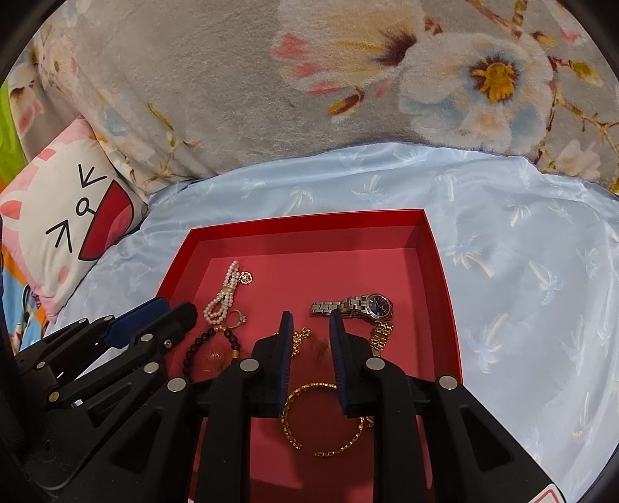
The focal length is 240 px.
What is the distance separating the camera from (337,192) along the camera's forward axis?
26.6 cm

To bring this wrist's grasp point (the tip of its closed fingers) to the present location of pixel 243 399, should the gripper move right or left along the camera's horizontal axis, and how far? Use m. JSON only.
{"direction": "left", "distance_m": 0.022}

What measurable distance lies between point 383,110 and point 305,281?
23.0 centimetres

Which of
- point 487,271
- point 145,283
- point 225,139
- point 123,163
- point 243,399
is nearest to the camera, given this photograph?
point 243,399

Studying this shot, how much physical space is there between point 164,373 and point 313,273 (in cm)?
16.9

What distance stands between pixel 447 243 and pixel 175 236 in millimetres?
350

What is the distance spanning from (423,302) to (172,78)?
16.36 inches

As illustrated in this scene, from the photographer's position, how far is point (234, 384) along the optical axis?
6.7cm

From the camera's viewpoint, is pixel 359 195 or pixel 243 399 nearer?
pixel 243 399

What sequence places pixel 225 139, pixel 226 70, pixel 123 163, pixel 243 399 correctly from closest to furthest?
pixel 243 399
pixel 226 70
pixel 225 139
pixel 123 163

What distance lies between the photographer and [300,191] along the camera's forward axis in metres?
0.282

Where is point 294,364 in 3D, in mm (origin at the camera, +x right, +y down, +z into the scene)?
(-13, 82, 176)

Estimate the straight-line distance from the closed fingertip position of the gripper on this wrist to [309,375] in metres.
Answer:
0.064

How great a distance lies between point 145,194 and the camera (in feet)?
1.477

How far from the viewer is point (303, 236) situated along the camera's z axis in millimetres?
232

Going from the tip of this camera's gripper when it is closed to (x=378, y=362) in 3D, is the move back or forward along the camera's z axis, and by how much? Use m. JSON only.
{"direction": "back", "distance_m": 0.055}

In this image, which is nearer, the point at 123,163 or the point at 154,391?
the point at 154,391

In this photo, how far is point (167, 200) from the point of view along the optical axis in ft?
1.250

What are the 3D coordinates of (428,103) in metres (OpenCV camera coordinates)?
(0.142, -0.191, 0.220)

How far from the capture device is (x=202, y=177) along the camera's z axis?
1.312 ft

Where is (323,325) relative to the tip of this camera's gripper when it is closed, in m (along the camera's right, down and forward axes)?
(0.009, 0.017, 0.064)

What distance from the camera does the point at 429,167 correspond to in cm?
25.1

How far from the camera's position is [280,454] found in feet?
0.425

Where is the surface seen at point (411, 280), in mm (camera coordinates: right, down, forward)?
(90, 18, 201)

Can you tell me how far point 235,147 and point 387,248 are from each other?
0.280m

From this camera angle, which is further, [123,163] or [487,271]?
[123,163]

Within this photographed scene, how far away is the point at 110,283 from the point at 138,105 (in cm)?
30.2
